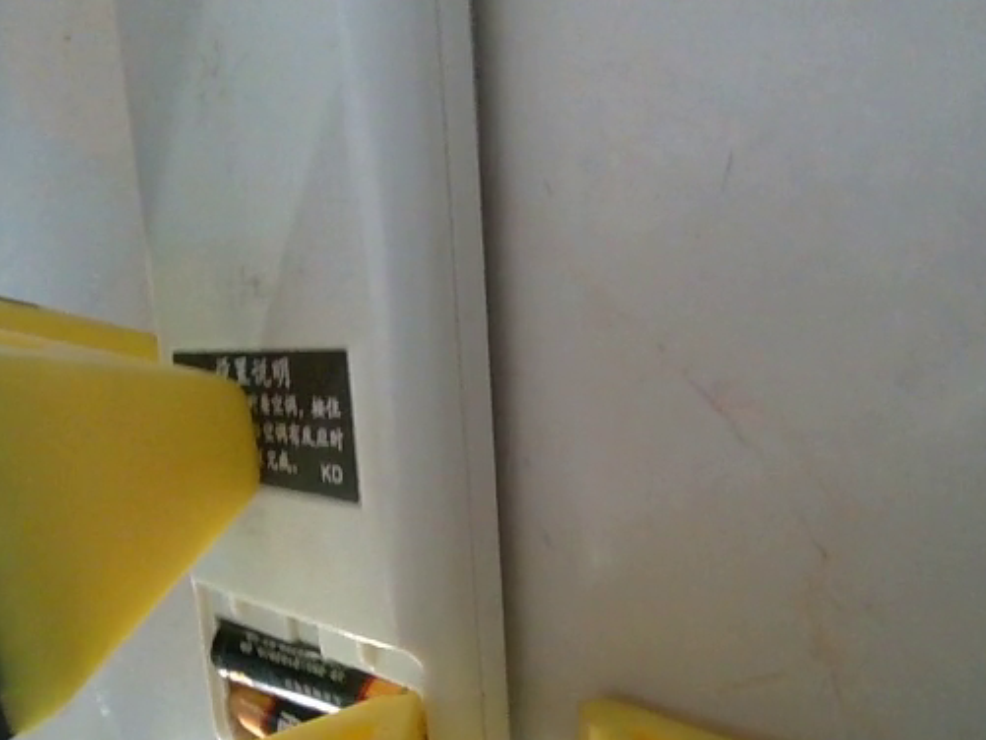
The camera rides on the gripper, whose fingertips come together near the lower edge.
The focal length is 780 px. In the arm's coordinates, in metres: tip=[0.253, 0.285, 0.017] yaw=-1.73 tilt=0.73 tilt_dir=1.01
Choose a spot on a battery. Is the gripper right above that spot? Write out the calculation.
Battery: pixel (304, 679)
Going straight down, the gripper lands at: (503, 735)
Offset right in the picture ≈ -0.028 m
Offset up in the picture ≈ 0.002 m
Picture right, in the arm's axes = (cos(yaw), sin(yaw)) = (cos(-1.73), sin(-1.73)) = (-0.159, -0.987)
Picture up, in the arm's axes = (-sin(yaw), cos(yaw)) = (0.987, -0.159)
Move = offset right · picture right + offset up · picture up = -0.028 · (-0.159, -0.987) + 0.002 · (0.987, -0.159) = (0.006, 0.027) m
New position = tip + move = (0.253, 0.285) + (0.006, 0.027) = (0.259, 0.312) m
Distance to move = √(0.006² + 0.027²) = 0.028 m
Lined up (within 0.02 m)? 0.028 ≥ 0.02, so no
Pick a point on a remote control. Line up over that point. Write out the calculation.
Remote control: pixel (329, 262)
Going straight down, the gripper lands at: (503, 735)
Offset right in the picture ≈ -0.015 m
Offset up in the picture ≈ 0.055 m
Picture right, in the arm's axes = (cos(yaw), sin(yaw)) = (cos(-1.73), sin(-1.73)) = (-0.159, -0.987)
Picture up, in the arm's axes = (-sin(yaw), cos(yaw)) = (0.987, -0.159)
Move = offset right · picture right + offset up · picture up = -0.015 · (-0.159, -0.987) + 0.055 · (0.987, -0.159) = (0.057, 0.006) m
New position = tip + move = (0.253, 0.285) + (0.057, 0.006) = (0.310, 0.291) m
Distance to move = √(0.057² + 0.006²) = 0.057 m
Lined up before moving (within 0.02 m)? 0.057 ≥ 0.02, so no
